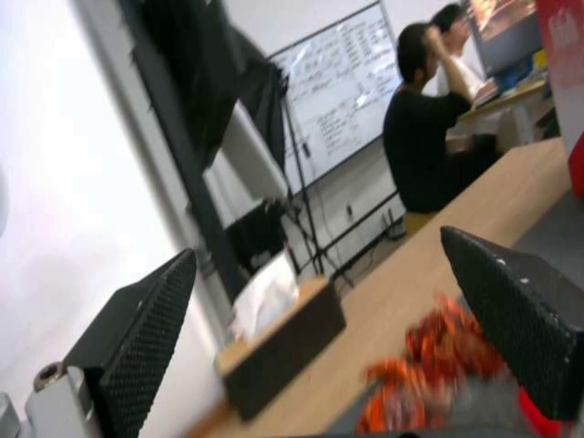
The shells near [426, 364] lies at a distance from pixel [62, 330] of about 553 millimetres.
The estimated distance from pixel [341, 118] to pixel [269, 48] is 802 millimetres.
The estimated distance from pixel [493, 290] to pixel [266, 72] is 1301 millimetres.
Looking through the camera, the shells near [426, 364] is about 351 millimetres away.
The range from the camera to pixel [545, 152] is 711 millimetres.
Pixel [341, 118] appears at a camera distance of 2778 millimetres.
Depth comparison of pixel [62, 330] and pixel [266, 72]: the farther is pixel [266, 72].
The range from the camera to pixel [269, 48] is 2646 millimetres.
